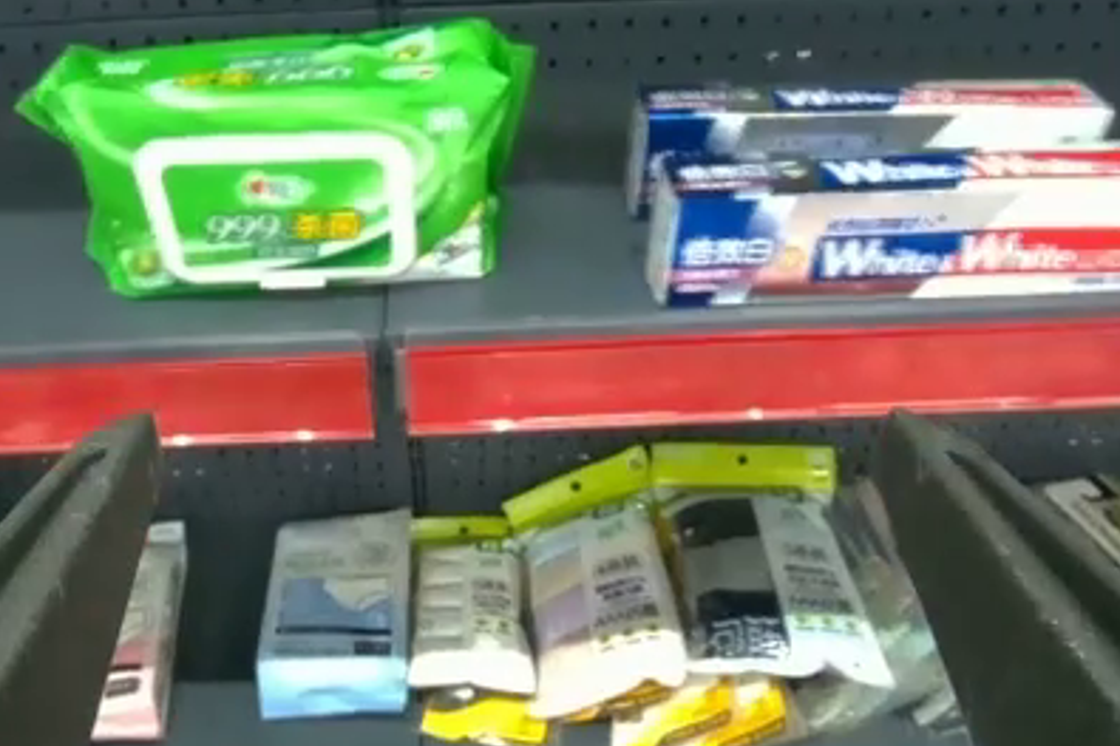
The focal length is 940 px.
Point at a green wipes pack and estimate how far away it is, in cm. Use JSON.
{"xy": [282, 160], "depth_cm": 39.2}
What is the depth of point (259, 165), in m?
0.394
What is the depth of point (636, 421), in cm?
43.1
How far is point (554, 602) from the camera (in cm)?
79.6
